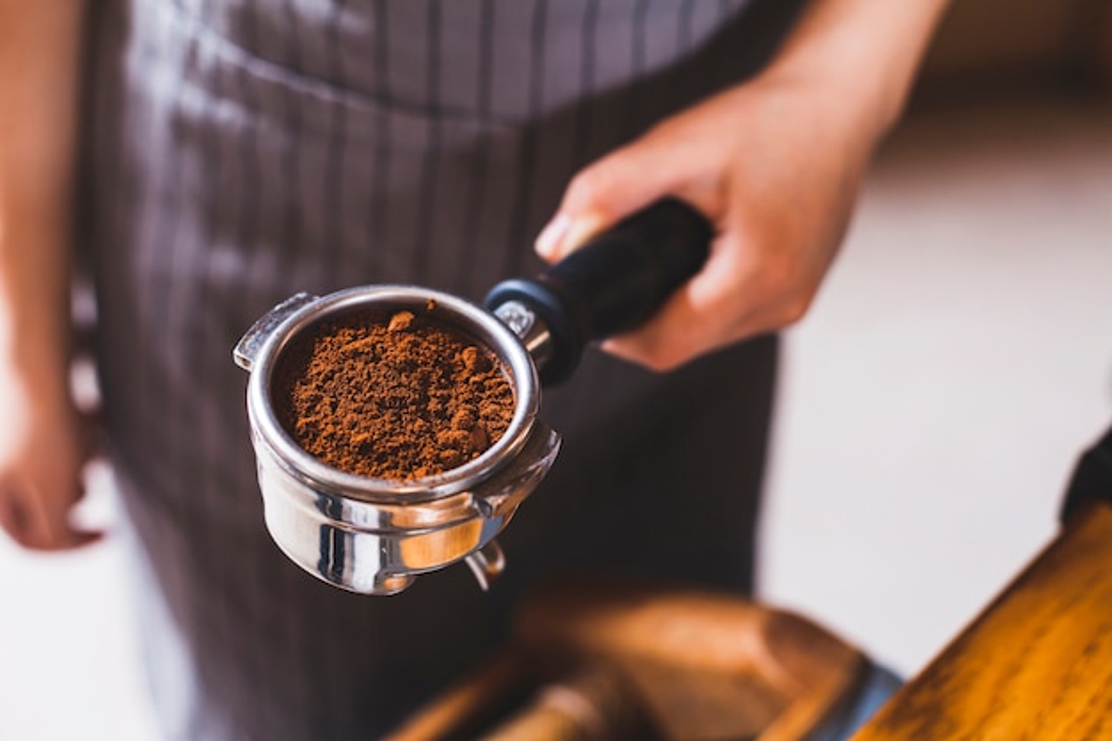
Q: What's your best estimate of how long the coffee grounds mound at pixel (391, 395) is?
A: approx. 56 mm
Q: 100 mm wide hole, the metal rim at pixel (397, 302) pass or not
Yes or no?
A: yes
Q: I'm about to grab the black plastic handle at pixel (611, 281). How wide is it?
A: approx. 29 mm
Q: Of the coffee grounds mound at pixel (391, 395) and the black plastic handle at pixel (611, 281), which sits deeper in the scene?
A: the black plastic handle
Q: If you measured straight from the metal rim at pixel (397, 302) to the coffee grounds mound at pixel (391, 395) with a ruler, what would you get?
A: approx. 27 mm
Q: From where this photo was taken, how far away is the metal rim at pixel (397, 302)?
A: approx. 454 mm
